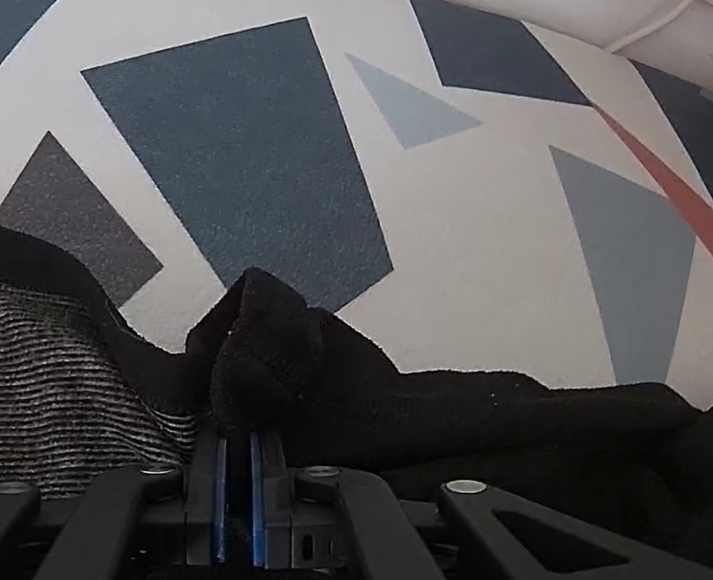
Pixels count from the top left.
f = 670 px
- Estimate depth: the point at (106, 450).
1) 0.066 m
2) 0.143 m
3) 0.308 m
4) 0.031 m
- 2
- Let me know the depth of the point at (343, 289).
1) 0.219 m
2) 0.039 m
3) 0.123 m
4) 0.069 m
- 1
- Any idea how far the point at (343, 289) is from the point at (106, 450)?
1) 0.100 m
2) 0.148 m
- 1
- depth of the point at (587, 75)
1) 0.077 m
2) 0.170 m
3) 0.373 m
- 3
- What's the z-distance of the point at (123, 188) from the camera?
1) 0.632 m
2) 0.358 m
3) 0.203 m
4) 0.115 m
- 3
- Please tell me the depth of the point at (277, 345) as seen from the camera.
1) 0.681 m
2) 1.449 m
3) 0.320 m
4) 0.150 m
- 4
